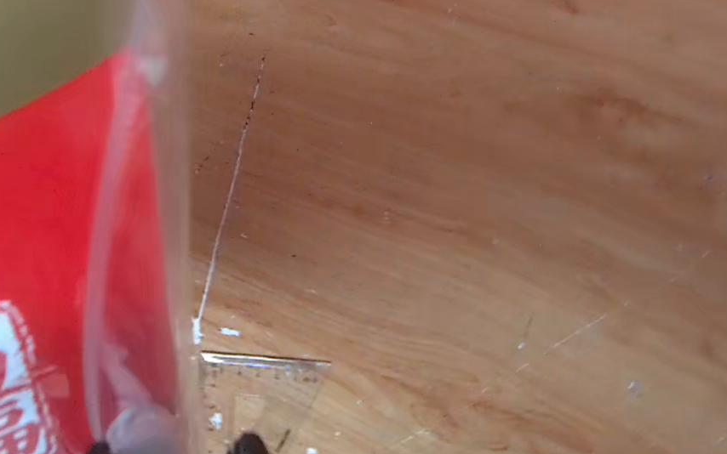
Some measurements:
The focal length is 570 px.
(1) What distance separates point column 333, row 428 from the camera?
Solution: 0.325m.
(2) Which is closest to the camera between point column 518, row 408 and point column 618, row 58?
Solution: Point column 518, row 408.
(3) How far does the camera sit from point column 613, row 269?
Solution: 0.371m.
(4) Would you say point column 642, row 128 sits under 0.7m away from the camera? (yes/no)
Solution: Yes.
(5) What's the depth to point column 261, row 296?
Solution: 0.336m.
